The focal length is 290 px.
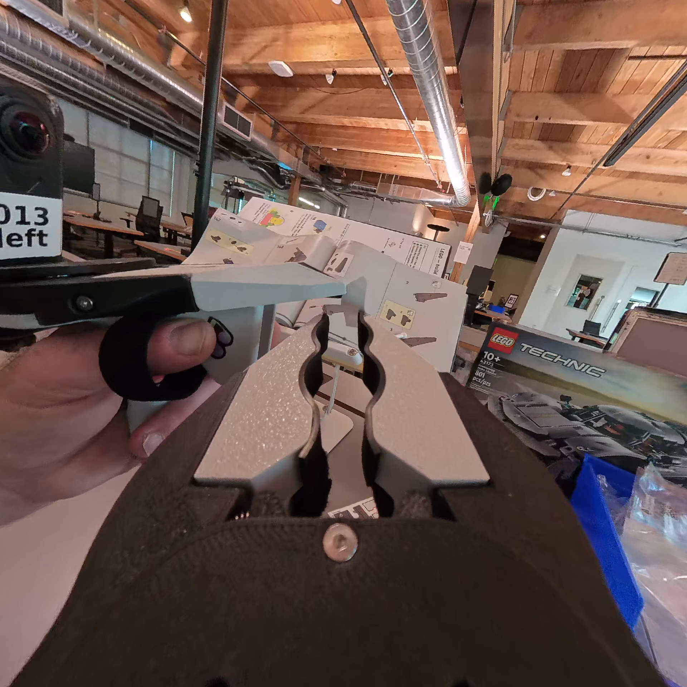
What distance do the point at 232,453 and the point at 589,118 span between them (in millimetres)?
5117

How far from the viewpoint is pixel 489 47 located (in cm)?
230.1

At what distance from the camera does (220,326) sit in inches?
5.23

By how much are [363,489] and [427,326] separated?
10.49 inches

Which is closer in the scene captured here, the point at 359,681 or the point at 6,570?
the point at 359,681

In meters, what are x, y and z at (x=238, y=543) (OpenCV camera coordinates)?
(-0.018, 0.034, 0.049)

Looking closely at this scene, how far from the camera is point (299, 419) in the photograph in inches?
3.02

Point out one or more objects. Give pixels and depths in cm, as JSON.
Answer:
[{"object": "propped instruction booklet", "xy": [375, 256], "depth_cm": 50.8}]

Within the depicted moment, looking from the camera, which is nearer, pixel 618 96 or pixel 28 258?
pixel 28 258

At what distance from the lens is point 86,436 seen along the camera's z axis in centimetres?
13.7

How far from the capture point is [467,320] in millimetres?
3562

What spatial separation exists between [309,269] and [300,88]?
631.3 centimetres

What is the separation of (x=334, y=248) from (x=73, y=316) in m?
0.460

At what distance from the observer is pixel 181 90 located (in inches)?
165.52

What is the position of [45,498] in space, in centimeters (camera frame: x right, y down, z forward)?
(-14.7, 7.6, 14.2)

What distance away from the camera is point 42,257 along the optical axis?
0.152m

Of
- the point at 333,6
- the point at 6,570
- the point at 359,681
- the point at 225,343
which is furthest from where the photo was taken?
the point at 333,6

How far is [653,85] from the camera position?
3.002 m
